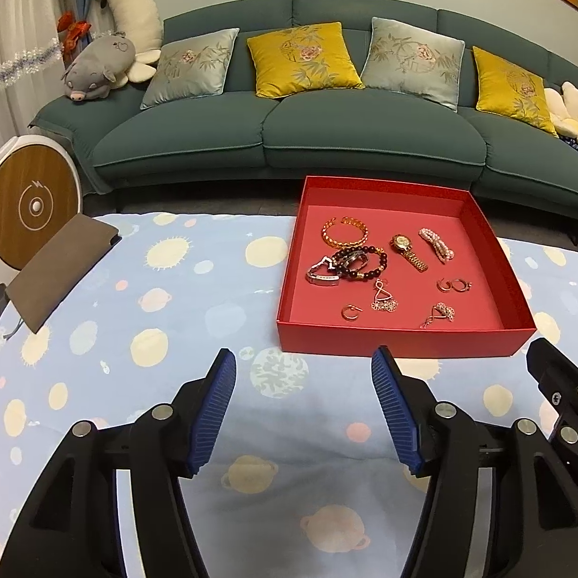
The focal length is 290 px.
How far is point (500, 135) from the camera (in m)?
0.74
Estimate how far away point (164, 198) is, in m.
1.19
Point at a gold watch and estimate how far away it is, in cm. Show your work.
Location: (401, 244)
Opposite edges: (393, 236), (428, 267)
Size in the image = sqrt((428 - 393)**2 + (267 - 236)**2) = 47 px
Actual size ~ 5.6 cm
Distance = focal length * actual size / size in the image = 290 * 5.6 / 47 = 34.6 cm
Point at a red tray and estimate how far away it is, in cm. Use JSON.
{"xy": [493, 321], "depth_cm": 27.3}
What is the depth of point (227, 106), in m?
0.86
